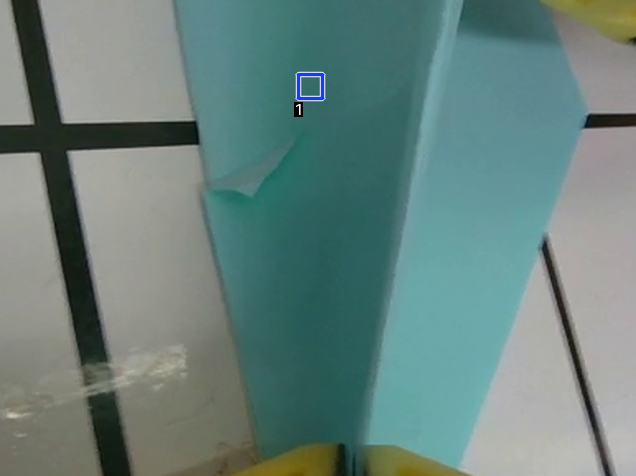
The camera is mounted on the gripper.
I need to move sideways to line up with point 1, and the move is 0.7cm left.
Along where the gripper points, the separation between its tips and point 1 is 4.9cm.
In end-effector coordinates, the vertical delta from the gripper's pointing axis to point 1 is 4.4cm up.
